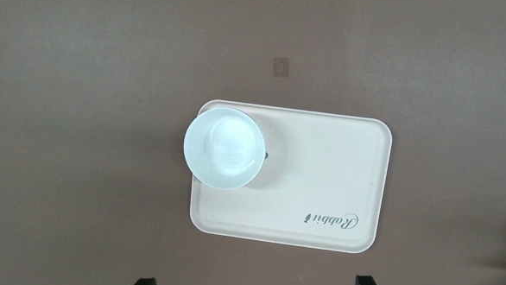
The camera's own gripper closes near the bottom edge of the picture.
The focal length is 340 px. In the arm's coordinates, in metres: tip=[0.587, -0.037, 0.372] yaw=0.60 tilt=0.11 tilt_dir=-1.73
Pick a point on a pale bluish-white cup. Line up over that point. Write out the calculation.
Pale bluish-white cup: pixel (225, 152)
Spot straight below the gripper: (290, 156)
Offset right in the image: about -0.101 m
Offset up in the image: about 0.008 m
Image right, in the arm's axes = (cos(yaw), sin(yaw)) = (cos(0.60), sin(0.60)) = (0.825, 0.565)
Image up, in the arm's axes = (-sin(yaw), cos(yaw)) = (-0.565, 0.825)
Move = offset right * image right + offset up * image up = -0.101 * (0.825, 0.565) + 0.008 * (-0.565, 0.825) = (-0.088, -0.050) m
Target = tip + move = (0.587, -0.037) + (-0.088, -0.050) = (0.499, -0.087) m
Distance to move = sqrt((-0.088)^2 + (-0.050)^2) = 0.101 m
Lined up before moving (within 0.02 m)? 0.101 >= 0.02, so no
